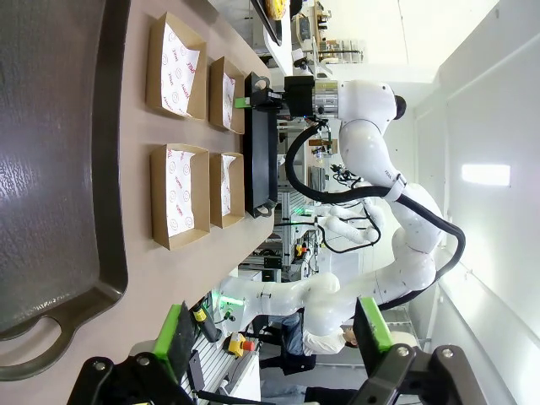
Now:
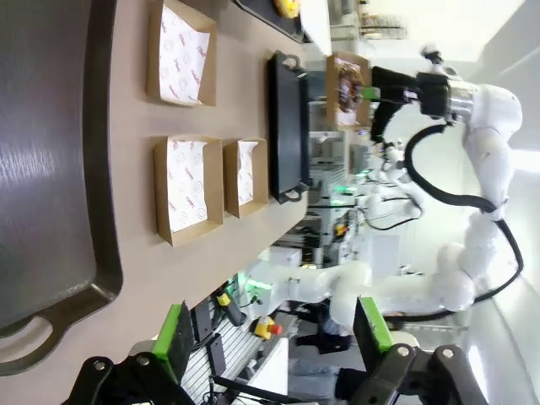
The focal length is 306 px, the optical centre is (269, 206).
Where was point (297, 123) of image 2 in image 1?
[266, 142]
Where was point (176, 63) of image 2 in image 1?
[170, 77]
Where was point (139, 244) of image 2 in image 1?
[137, 248]
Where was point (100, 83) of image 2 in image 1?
[114, 85]
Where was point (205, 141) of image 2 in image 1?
[193, 152]
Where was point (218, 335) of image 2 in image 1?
[195, 351]
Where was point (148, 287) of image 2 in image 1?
[144, 292]
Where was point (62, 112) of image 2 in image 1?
[76, 110]
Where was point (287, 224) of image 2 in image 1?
[259, 237]
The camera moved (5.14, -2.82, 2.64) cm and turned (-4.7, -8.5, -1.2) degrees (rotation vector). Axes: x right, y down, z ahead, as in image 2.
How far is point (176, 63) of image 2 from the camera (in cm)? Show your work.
Match in image 1: (170, 77)
Lens distortion: too large to triangulate
Depth ≈ 39.9 cm
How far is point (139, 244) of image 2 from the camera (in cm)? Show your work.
Match in image 1: (137, 248)
Lens distortion: too large to triangulate
Depth ≈ 36.5 cm
